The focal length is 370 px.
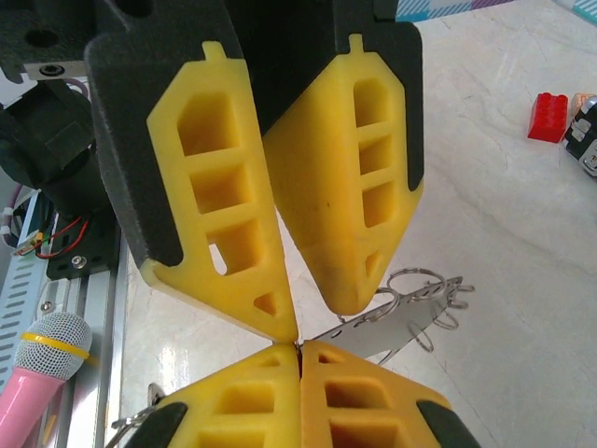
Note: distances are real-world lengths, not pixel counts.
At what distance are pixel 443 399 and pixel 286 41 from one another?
8.5 centimetres

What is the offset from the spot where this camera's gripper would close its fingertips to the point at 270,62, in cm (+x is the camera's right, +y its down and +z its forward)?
(-0.8, -8.0, 0.7)

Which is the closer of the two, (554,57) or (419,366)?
(419,366)

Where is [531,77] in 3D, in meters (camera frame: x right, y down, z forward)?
(0.322, -0.200, 0.492)

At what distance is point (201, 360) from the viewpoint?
304mm

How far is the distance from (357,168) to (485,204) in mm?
341

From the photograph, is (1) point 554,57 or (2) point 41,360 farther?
(1) point 554,57

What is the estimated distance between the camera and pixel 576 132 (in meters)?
0.379

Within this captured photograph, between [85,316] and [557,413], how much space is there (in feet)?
1.287

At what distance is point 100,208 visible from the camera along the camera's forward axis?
1.297ft

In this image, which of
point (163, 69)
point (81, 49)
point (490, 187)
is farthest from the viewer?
point (490, 187)

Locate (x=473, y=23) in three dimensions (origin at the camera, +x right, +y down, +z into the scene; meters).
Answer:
(0.294, -0.330, 0.595)

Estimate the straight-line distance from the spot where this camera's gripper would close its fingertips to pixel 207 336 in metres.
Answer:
0.244

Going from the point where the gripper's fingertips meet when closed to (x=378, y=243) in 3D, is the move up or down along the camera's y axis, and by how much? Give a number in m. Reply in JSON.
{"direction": "up", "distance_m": 0.031}

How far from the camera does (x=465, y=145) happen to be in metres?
0.427

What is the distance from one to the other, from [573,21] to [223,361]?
70.9 centimetres

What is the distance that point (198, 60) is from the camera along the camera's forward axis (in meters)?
0.062

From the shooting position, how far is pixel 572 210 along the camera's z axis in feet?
1.172

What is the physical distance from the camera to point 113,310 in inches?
13.58

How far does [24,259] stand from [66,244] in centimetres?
5.1

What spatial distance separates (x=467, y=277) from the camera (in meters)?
0.326

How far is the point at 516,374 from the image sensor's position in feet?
0.899

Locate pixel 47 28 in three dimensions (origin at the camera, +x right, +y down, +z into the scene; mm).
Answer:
(-49, -39, 72)

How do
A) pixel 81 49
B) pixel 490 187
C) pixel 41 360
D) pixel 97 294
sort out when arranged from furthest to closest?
pixel 490 187 → pixel 97 294 → pixel 41 360 → pixel 81 49

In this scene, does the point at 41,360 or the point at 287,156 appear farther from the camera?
the point at 41,360

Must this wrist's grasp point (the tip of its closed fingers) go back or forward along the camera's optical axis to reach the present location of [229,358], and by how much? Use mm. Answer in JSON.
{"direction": "forward", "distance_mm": 210}

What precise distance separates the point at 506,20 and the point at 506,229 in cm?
43.6
